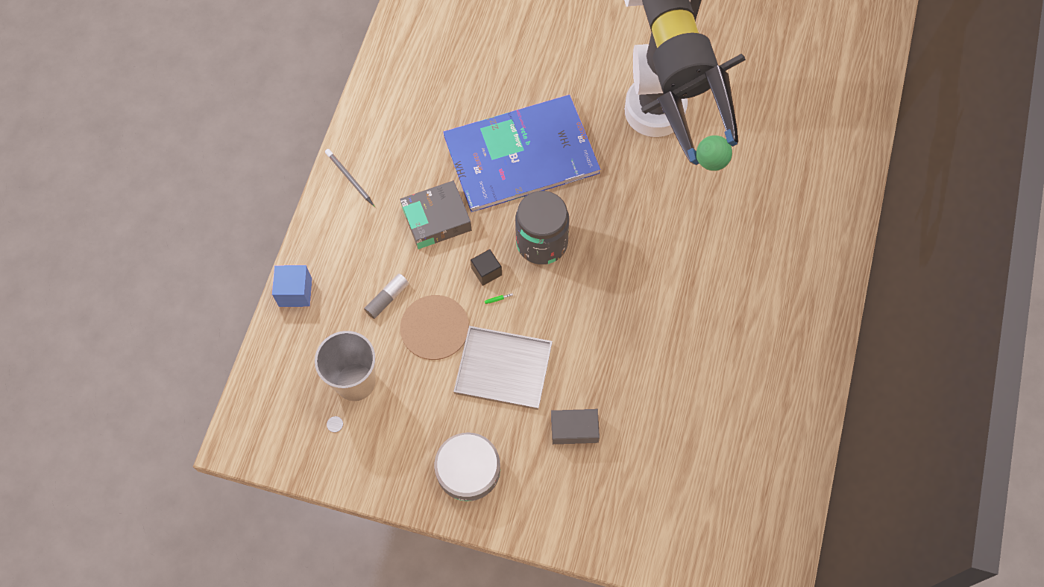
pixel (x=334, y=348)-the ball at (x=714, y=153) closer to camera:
ball at (x=714, y=153)
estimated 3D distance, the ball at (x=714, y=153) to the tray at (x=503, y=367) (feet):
1.5
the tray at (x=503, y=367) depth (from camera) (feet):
5.1
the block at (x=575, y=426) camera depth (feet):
4.9
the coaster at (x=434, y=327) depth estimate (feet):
5.2
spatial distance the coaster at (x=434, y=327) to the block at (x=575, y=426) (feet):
0.8
